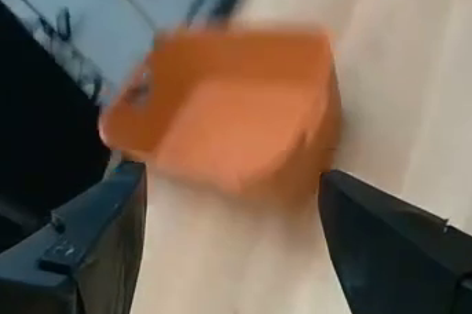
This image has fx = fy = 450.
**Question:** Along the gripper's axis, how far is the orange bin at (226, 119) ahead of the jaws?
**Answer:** Roughly 329 millimetres.

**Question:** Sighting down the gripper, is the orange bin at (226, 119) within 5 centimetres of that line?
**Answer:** No.

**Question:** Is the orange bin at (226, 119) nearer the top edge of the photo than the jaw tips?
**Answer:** Yes.

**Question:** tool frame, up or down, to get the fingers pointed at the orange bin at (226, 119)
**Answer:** Down.

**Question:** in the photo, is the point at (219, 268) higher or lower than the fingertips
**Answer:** Lower.

